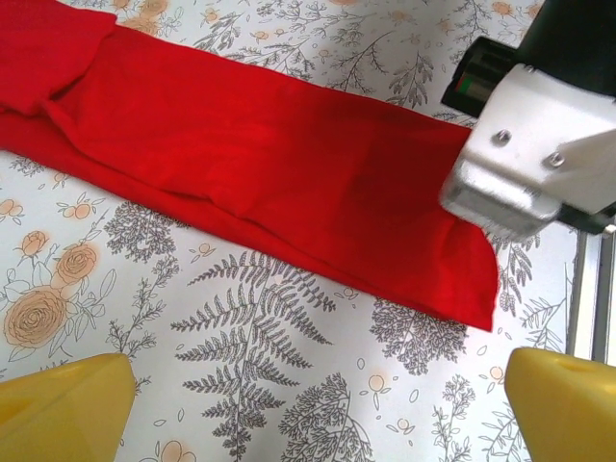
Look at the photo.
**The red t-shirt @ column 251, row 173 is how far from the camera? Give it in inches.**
11.0 in.

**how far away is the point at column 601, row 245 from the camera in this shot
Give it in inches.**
10.1 in.

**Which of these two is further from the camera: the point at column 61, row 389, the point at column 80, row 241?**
The point at column 80, row 241.

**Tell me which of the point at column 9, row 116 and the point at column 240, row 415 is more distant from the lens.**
The point at column 9, row 116.

